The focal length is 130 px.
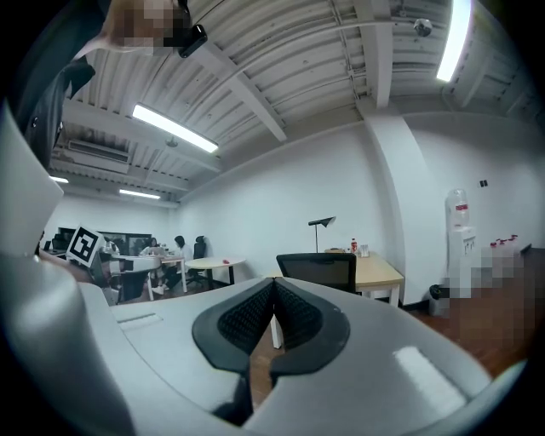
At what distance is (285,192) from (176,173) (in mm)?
3383

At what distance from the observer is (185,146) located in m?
2.111

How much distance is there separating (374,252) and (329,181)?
1152 mm

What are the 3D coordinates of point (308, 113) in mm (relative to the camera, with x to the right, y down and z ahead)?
(556, -1747, 1836)

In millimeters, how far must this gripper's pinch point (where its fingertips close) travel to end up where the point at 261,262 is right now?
2307

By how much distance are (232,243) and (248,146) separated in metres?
2.116

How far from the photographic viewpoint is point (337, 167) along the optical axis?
5.711 feet

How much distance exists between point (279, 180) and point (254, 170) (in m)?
0.665

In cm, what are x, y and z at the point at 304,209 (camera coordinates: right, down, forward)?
(43.4, -7.8, 194.7)

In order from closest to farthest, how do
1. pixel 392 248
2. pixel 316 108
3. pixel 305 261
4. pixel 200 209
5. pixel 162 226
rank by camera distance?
pixel 305 261 → pixel 392 248 → pixel 316 108 → pixel 200 209 → pixel 162 226

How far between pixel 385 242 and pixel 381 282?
111.9 cm

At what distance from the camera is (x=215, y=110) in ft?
5.161

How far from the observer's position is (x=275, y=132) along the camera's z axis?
190.3cm

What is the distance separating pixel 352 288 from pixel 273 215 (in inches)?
66.50

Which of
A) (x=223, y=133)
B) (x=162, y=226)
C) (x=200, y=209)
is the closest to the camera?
(x=223, y=133)

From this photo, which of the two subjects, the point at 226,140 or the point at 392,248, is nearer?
the point at 392,248

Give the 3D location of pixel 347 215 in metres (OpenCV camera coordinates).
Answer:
(0.980, 0.001, 1.648)

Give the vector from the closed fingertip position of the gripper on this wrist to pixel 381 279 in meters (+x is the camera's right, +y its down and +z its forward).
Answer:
(0.654, 0.345, 0.497)

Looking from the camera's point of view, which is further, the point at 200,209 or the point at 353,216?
the point at 200,209

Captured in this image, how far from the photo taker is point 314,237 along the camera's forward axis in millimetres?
1839

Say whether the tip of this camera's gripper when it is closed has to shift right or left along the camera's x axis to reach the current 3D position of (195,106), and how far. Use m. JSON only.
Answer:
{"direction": "left", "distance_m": 1.213}

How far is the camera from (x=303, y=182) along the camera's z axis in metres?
1.984

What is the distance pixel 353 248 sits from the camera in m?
1.285

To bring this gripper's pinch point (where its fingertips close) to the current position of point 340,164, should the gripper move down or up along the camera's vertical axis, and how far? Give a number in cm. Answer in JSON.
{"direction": "up", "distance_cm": 80.2}

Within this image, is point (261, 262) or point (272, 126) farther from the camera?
point (261, 262)

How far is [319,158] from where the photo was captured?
188.0 cm

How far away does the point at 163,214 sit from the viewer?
13.567 ft
